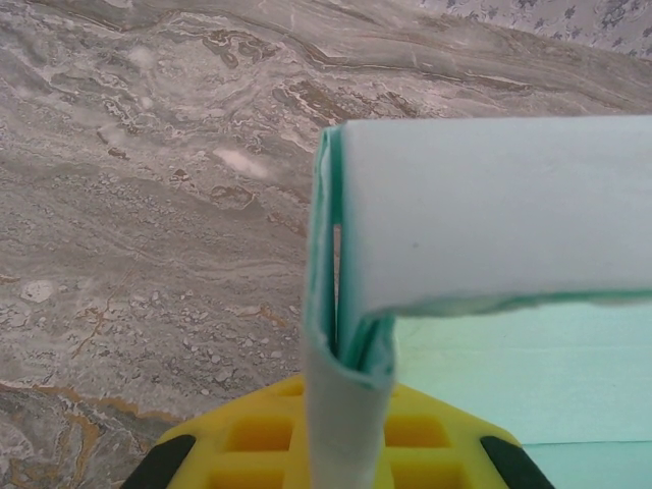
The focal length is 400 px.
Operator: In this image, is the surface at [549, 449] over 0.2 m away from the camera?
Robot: No.
